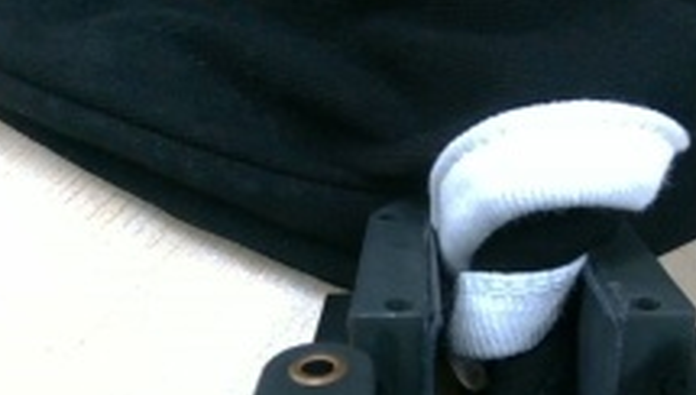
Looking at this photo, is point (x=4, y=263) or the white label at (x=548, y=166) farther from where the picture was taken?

Point (x=4, y=263).

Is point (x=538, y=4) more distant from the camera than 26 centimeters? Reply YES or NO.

NO.

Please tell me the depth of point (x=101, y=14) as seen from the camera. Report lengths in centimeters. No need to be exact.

15 centimeters.

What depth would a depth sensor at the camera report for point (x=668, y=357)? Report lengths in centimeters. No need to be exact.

7 centimeters.

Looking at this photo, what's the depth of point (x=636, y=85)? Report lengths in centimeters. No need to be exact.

12 centimeters.

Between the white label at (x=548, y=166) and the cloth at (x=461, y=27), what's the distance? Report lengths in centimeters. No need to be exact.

7 centimeters.

